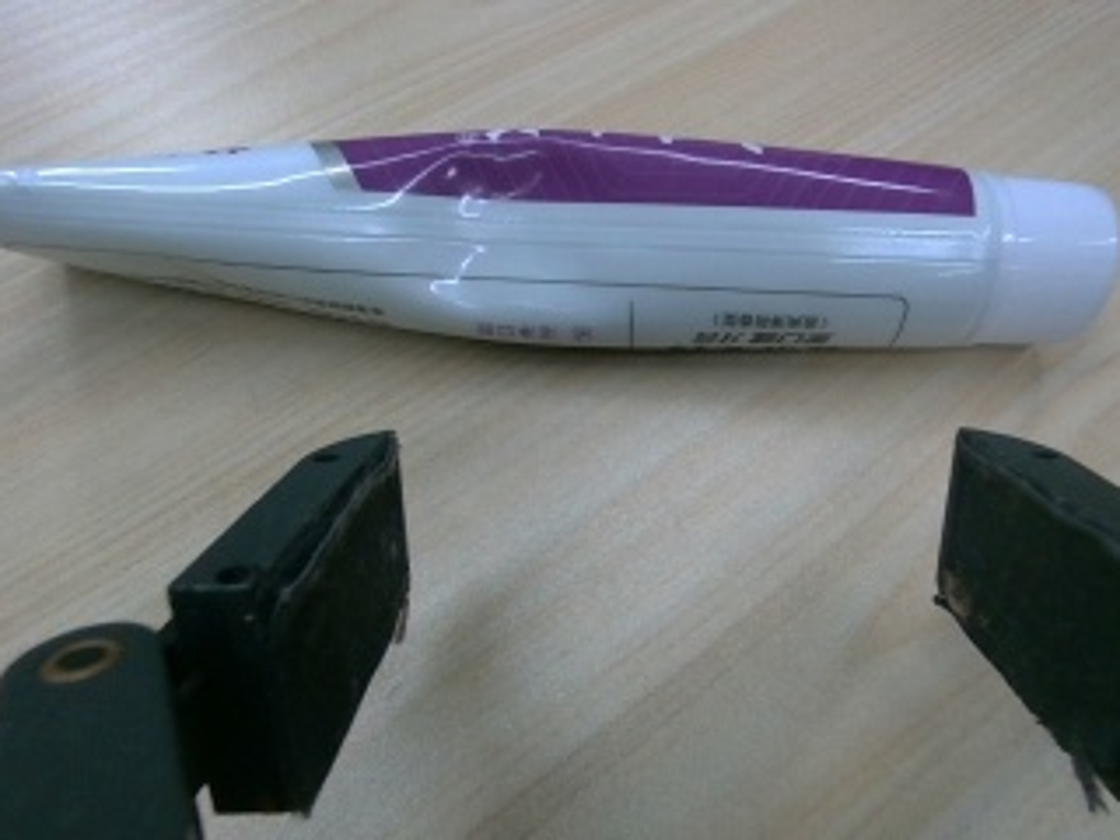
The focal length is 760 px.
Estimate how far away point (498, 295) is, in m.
0.128
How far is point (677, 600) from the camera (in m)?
0.120
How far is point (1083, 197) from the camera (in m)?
0.126
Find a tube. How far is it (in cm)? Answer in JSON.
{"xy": [537, 236], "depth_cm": 12.5}
